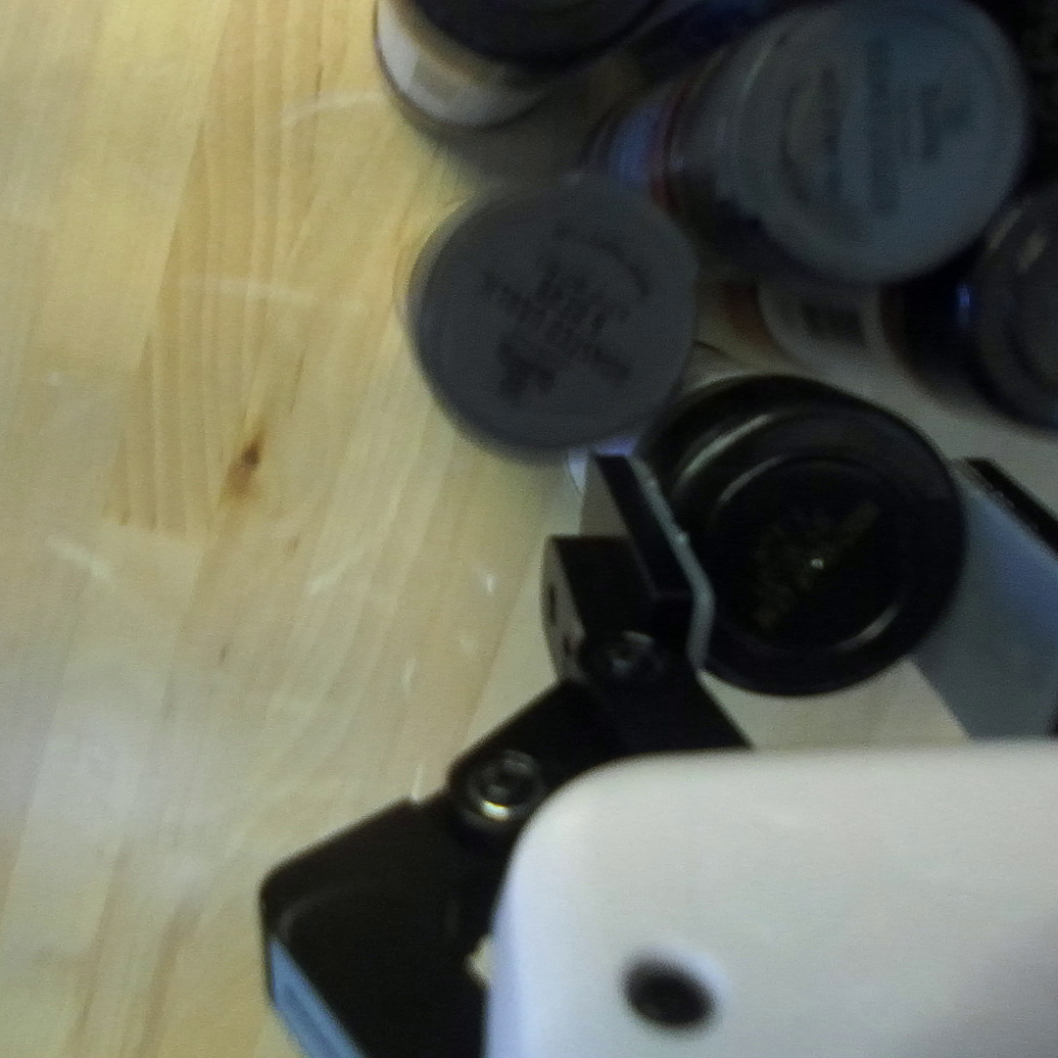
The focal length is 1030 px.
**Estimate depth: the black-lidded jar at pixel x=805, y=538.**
154 millimeters

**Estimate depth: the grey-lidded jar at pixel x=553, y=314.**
152 millimeters

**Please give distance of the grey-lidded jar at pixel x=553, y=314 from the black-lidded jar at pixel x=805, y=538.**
50 millimeters

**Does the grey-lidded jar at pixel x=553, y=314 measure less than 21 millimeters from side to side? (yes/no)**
no

